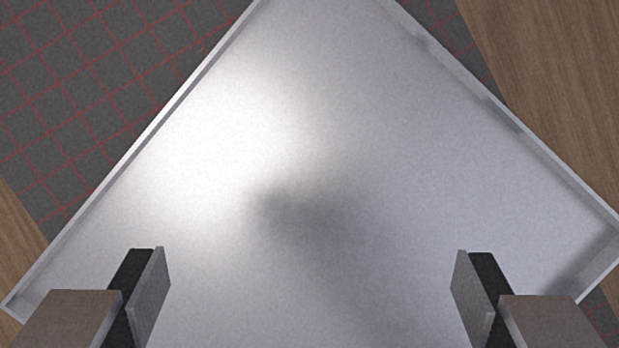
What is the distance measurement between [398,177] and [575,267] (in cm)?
12.4

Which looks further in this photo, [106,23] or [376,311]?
[376,311]

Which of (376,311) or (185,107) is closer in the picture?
(185,107)

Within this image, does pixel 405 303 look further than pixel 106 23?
Yes

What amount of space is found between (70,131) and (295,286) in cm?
16.0

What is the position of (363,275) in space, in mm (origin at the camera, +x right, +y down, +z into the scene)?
(33, 61, 265)

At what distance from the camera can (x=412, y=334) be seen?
0.271 m

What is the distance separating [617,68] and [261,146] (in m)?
0.213

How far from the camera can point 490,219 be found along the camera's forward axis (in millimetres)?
262

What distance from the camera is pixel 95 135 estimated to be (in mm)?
252

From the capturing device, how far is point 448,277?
266 mm

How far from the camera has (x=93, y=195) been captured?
9.45 inches

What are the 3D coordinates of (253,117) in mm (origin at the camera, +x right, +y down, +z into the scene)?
(-32, -32, 250)

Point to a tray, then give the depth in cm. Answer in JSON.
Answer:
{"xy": [330, 191], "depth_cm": 25.7}

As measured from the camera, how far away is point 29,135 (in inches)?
9.88

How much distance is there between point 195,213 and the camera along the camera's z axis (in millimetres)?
257

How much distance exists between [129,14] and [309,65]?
10.5 cm

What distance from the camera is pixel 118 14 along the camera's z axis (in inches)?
9.56
